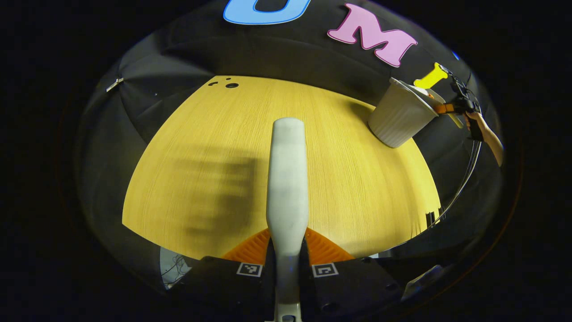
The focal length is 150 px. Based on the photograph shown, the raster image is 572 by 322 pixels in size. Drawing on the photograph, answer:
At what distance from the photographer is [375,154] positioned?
397mm

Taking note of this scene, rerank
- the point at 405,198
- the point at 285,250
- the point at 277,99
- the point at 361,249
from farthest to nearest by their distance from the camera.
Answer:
the point at 277,99
the point at 405,198
the point at 361,249
the point at 285,250

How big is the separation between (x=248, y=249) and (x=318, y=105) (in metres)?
0.525

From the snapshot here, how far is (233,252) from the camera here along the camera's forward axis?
0.085 meters

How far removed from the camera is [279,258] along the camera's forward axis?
92 mm

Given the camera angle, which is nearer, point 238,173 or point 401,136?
point 238,173

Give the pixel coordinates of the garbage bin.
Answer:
(399, 119)

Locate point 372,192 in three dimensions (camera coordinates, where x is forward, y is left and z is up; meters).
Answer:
(0.312, -0.221, -0.086)

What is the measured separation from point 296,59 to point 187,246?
0.742 metres

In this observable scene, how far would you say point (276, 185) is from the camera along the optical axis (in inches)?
4.60

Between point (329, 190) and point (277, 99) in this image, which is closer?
point (329, 190)

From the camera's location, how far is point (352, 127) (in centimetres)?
44.7

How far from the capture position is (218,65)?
453 mm

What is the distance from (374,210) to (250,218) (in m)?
0.287

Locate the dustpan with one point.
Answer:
(420,91)

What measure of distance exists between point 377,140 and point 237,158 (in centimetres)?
47.8

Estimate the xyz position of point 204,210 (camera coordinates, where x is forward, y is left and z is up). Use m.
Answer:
(0.218, 0.147, -0.098)

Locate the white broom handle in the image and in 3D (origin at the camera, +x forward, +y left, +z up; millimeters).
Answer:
(288, 178), at (119, -3, -14)

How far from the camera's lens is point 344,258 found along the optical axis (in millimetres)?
76

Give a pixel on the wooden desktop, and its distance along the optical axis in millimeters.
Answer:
[357, 178], 328 millimeters

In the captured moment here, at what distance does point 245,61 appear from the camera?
0.446 meters
